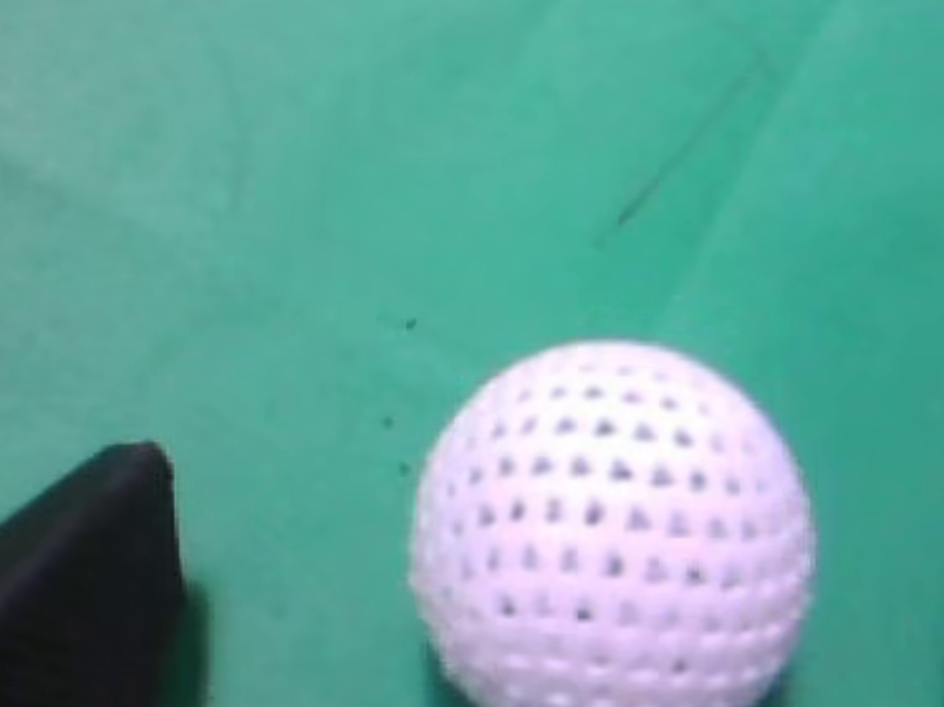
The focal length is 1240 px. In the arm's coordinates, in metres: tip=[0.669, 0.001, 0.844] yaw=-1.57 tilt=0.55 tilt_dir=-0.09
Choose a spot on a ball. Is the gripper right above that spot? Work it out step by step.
Ball: pixel (614, 521)
Going straight down, the gripper lands at: (601, 540)
Gap right in the picture ≈ 0.000 m
Gap up in the picture ≈ 0.002 m
Picture right, in the arm's axes = (cos(yaw), sin(yaw)) = (cos(-1.57), sin(-1.57)) = (0.001, -1.000)
Picture up, in the arm's axes = (-sin(yaw), cos(yaw)) = (1.000, 0.001)
Move = gap right × picture right + gap up × picture up = 0.000 × (0.001, -1.000) + 0.002 × (1.000, 0.001) = (0.002, 0.000) m
Goal = tip + move = (0.669, 0.001) + (0.002, 0.000) = (0.671, 0.001) m
Distance to move = √(0.002² + 0.000²) = 0.002 m
Lined up (within 0.02 m)? 0.002 < 0.02, so yes
